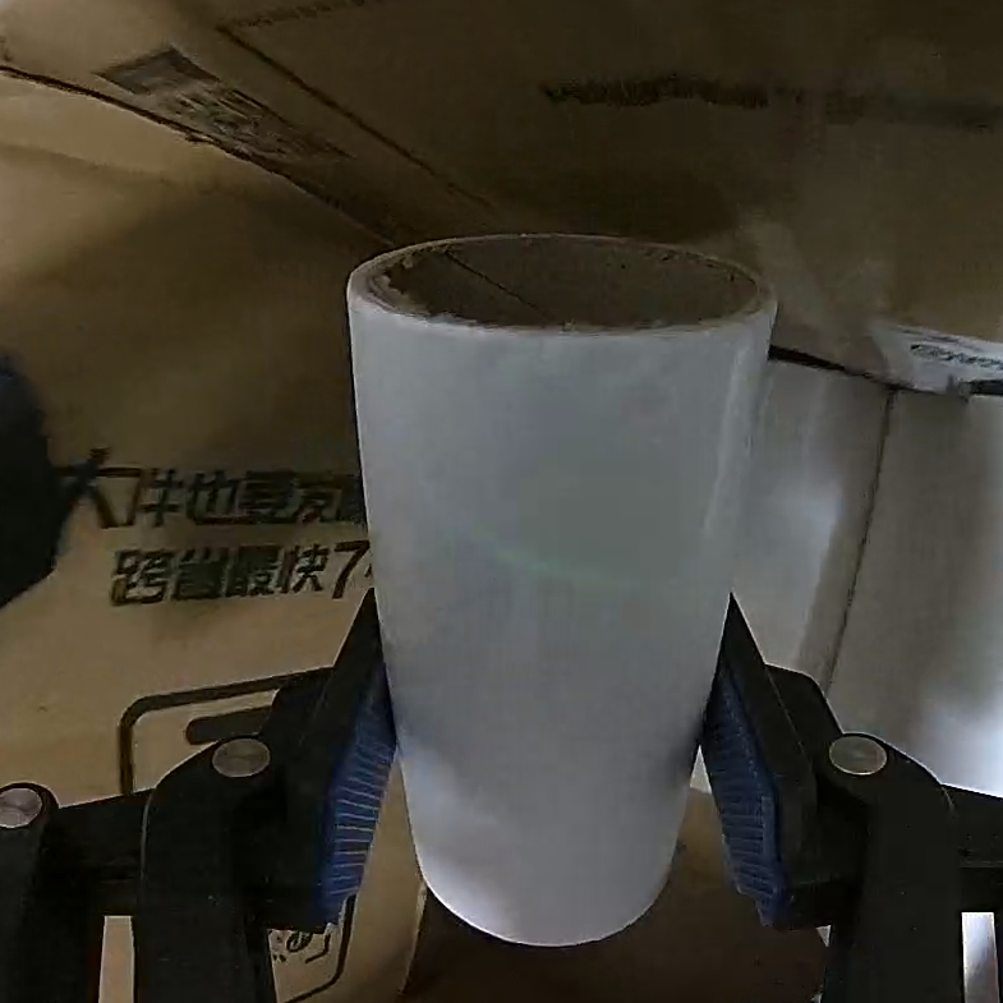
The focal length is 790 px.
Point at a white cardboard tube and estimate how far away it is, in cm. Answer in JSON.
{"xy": [555, 398], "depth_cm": 7.2}
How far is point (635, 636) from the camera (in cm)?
8.3
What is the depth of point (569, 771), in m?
0.09
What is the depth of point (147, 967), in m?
0.05
